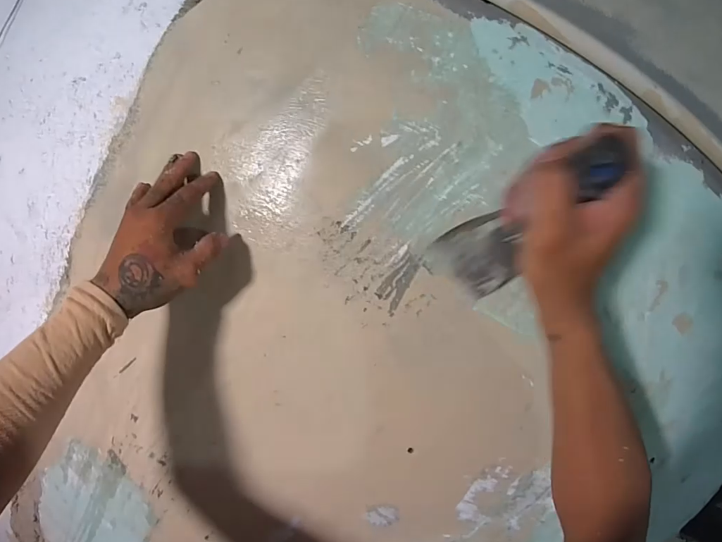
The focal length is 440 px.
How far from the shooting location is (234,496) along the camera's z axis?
0.47 m

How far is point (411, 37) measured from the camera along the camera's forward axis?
349 mm

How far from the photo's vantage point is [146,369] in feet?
1.51

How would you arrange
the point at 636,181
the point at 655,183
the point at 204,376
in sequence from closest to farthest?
the point at 636,181 < the point at 655,183 < the point at 204,376

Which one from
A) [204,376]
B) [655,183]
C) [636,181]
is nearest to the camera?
[636,181]

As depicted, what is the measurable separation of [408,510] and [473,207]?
0.33m

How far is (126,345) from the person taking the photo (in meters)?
0.46

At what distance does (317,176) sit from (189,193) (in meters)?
0.12

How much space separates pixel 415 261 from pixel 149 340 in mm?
308

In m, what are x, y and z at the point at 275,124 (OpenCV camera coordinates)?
(-0.078, -0.136, 0.382)

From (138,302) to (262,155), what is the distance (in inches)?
6.95

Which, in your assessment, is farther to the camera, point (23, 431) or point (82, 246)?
point (82, 246)

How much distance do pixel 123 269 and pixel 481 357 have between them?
12.69 inches

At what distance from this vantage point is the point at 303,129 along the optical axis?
379mm

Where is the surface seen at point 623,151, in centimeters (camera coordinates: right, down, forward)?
(15.4, -6.3, 21.1)

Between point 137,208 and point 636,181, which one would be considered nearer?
point 636,181

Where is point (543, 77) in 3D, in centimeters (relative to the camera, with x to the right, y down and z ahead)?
(16.8, -16.5, 33.5)

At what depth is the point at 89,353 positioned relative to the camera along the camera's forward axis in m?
0.29

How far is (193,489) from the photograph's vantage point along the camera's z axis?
0.48 meters

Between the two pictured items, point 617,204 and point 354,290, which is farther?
point 354,290

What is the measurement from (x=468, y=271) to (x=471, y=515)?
278mm

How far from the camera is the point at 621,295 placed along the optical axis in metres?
0.35

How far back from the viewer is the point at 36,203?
460mm
